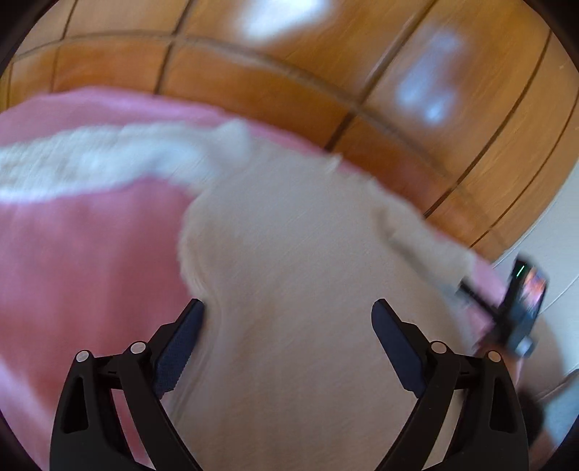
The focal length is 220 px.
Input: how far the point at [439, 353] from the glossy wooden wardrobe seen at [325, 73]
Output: I'd say 45.8 cm.
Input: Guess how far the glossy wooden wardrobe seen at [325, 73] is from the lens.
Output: Its depth is about 33.5 cm.
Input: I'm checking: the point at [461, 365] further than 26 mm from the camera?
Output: Yes
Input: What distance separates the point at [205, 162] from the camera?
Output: The camera is 23.3 cm from the point at [205, 162].
